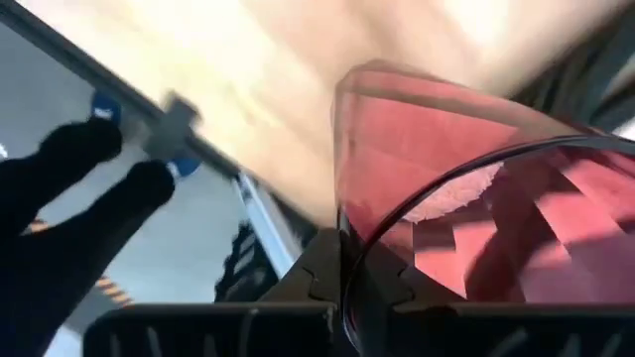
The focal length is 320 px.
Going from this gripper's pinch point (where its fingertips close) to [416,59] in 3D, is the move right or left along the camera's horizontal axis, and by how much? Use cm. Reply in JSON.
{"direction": "right", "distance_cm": 6.4}

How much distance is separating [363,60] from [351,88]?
0.070 feet

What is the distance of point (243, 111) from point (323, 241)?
0.619 feet

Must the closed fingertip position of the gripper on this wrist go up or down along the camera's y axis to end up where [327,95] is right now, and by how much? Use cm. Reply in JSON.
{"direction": "up", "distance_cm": 8.4}

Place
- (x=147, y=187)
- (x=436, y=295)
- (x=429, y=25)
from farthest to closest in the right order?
(x=147, y=187), (x=429, y=25), (x=436, y=295)

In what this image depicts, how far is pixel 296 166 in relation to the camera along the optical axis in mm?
281

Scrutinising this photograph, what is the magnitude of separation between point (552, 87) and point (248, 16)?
0.23 meters

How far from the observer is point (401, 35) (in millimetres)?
225

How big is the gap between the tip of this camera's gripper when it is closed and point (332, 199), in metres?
0.19

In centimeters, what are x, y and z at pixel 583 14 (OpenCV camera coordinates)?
(18.5, -11.4, 21.8)

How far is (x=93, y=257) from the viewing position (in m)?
0.34

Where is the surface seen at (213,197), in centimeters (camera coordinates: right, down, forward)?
(-9.4, 1.7, 29.7)

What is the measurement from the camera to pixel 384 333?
0.07 meters

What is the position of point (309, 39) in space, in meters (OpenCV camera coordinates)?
(-0.004, -0.100, 0.227)

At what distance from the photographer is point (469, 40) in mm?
227

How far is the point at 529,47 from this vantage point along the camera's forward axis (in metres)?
0.23

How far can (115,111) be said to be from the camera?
9.99 inches

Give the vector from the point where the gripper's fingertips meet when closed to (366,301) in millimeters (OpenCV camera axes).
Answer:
(2, 12, -29)

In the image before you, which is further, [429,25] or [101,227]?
[101,227]

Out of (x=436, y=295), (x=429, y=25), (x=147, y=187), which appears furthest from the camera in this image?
(x=147, y=187)

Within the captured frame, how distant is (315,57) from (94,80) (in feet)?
0.55

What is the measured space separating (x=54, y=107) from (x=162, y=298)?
233 millimetres

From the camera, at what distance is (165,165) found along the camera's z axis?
0.28 m

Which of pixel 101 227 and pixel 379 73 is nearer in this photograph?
pixel 379 73

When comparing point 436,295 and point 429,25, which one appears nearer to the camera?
point 436,295

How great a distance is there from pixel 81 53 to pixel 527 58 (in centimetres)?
32.5

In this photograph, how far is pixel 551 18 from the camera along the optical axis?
219mm
